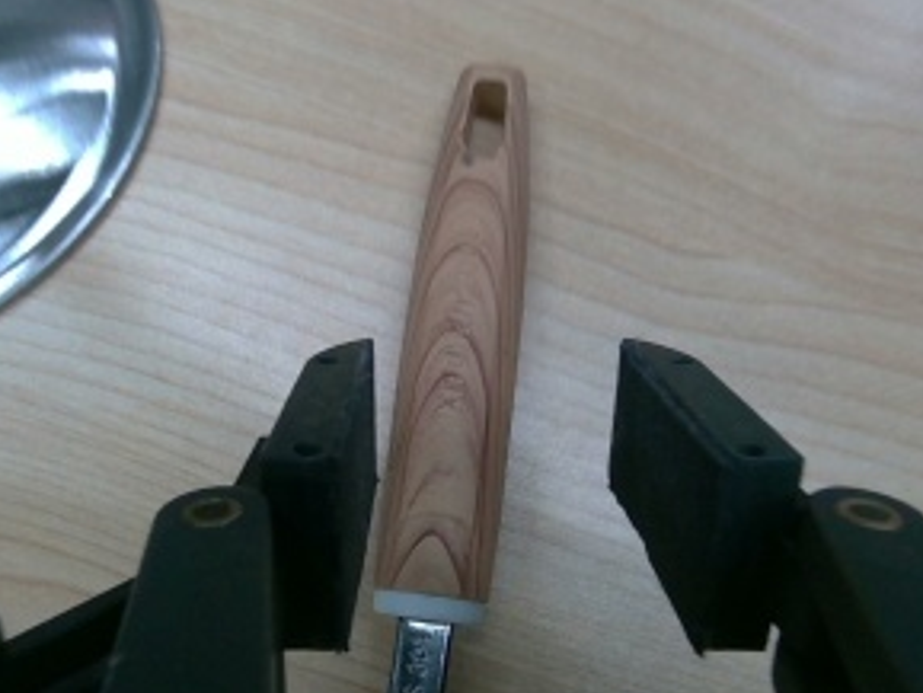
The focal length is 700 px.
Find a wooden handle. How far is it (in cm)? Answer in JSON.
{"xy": [458, 356], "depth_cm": 13.4}
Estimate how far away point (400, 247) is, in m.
0.158
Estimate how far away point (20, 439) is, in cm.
14.3
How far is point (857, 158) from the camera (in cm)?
16.9
